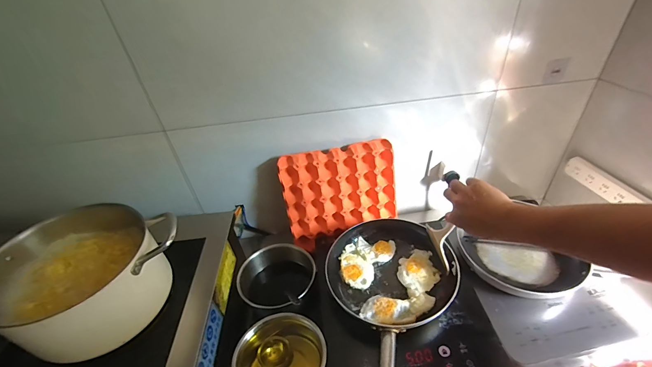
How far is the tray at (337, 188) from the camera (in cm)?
86.8
